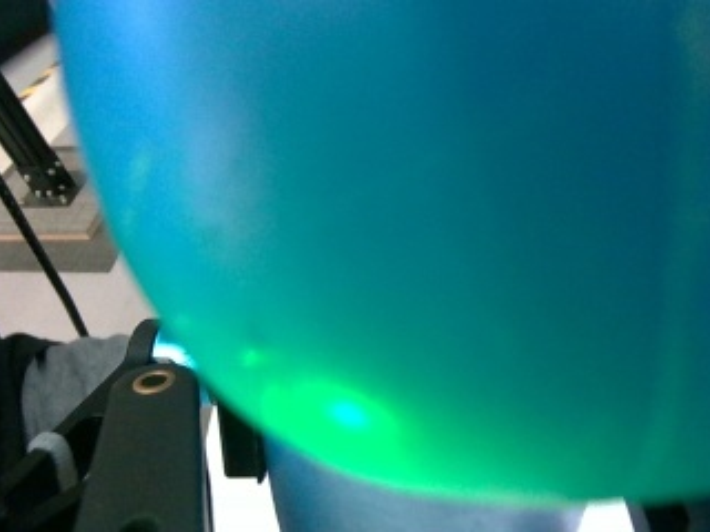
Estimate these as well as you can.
Input: What's the z-distance of point (1, 422) from the camera? I need it in centimetres. Tell me briefly.
Output: Estimated at 31.7cm.
Input: Which is farther away in this picture, point (41, 375) or point (171, 440)? Tell me briefly.
Output: Point (41, 375).
Input: Compute the depth of point (12, 417) in camera coordinates. I need it in centimetres. Tell me briefly.
Output: Approximately 32.4cm.
Input: How far does point (43, 420) lie from the point of view of this shot? I need it in centimetres. Answer in a sentence.
Output: The camera is 33.1cm from point (43, 420).
Input: What's the depth to point (5, 433)? I need it in centimetres. Tell me briefly.
Output: Depth: 31.5cm.
Input: What's the depth to point (7, 420)? I need it in centimetres. Tell me briefly.
Output: Roughly 32.1cm.
